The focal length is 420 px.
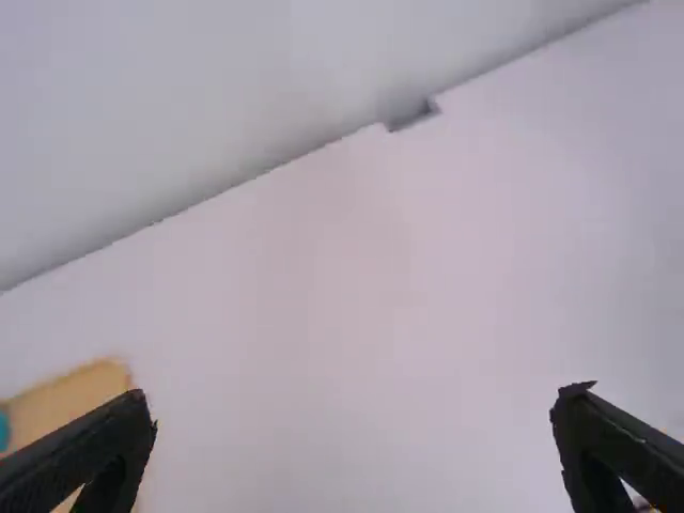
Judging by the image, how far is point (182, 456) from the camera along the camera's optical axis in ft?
1.060

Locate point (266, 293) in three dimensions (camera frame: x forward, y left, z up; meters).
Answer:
(0.390, 0.079, -0.031)

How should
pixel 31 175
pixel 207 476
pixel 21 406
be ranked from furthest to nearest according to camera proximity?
pixel 31 175
pixel 21 406
pixel 207 476

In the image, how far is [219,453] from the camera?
318 mm

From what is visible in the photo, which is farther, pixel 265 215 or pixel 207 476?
pixel 265 215

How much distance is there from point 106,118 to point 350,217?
257 millimetres

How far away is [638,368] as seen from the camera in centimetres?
28.5

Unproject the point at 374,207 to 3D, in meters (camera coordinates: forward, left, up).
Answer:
(0.418, -0.023, 0.053)

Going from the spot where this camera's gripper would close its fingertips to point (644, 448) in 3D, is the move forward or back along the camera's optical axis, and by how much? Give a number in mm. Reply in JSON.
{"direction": "back", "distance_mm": 29}

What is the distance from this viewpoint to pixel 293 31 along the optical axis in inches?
15.90

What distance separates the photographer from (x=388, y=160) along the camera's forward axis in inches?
17.72

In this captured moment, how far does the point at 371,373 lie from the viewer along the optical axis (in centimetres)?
32.5

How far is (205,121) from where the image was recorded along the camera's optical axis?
441 mm

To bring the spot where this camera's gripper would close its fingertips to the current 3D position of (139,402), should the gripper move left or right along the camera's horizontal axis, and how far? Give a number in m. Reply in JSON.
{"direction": "left", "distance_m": 0.047}

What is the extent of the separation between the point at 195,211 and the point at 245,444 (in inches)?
10.76

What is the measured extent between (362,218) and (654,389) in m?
0.268

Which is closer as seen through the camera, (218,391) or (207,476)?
(207,476)

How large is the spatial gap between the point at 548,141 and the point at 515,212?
0.096 meters

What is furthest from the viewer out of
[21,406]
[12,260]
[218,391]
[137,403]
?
[12,260]

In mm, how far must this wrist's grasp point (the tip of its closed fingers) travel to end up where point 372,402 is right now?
230

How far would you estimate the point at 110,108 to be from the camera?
1.304 ft

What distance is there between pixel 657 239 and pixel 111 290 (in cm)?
51.4

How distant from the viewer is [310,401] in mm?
324

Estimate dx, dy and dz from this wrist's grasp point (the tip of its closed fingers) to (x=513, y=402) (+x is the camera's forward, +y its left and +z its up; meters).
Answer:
(0.197, -0.113, -0.065)

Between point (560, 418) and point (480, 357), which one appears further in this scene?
point (480, 357)

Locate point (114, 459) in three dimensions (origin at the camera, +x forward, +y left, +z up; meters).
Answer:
(0.081, 0.046, -0.039)

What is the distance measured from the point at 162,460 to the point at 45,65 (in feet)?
1.130
